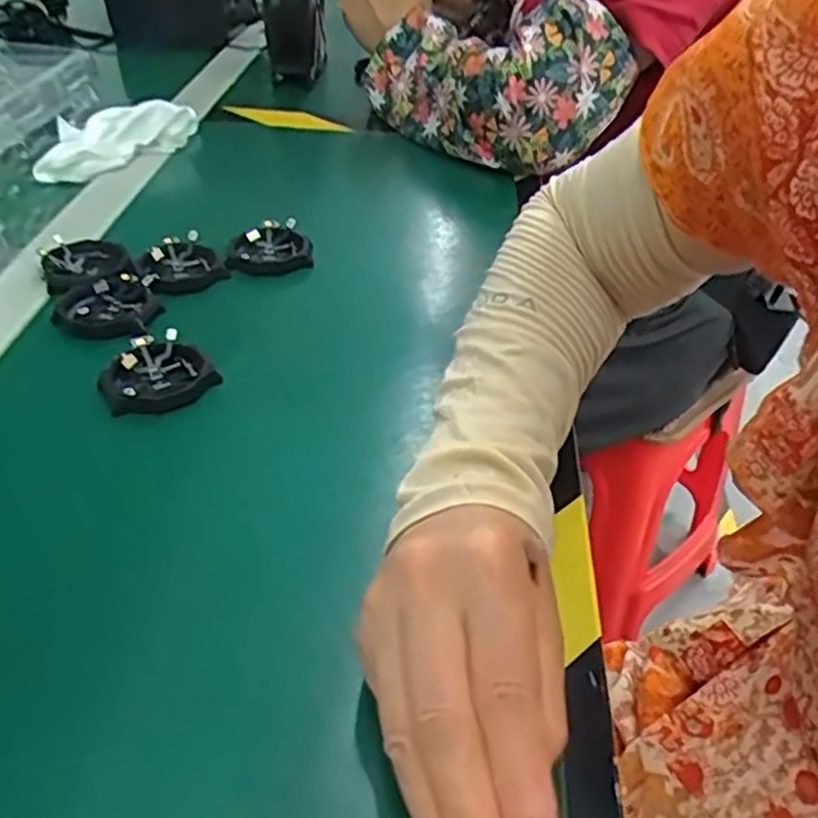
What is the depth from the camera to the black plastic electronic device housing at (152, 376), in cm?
37.3
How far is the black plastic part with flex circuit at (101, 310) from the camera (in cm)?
41.2
